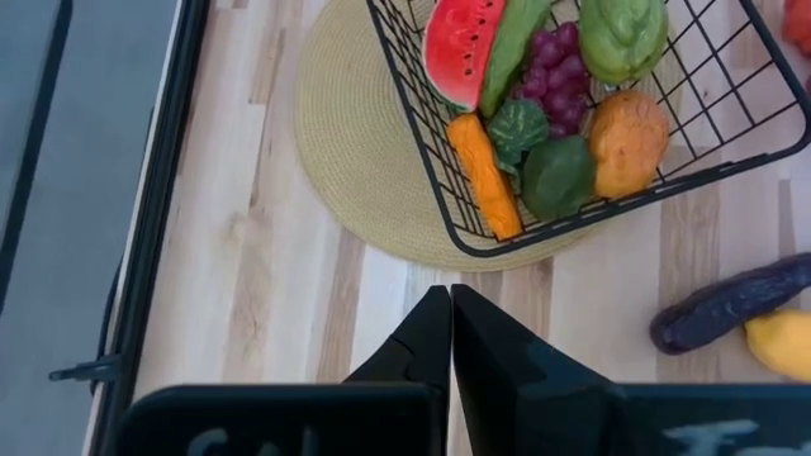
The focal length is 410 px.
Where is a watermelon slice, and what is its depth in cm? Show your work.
Pixel: (463, 23)
Endpoints: (423, 38), (488, 56)
Span in the image = sqrt((488 - 423)^2 + (56 - 38)^2) = 67 px
Actual span ≈ 6.2 cm
Depth = focal length * actual span / span in the image = 410 * 6.2 / 67 = 37.9 cm
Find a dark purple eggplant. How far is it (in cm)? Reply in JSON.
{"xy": [744, 297], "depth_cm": 30.9}
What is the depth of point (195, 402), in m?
0.035
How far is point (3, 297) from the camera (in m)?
1.513
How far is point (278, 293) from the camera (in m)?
0.408
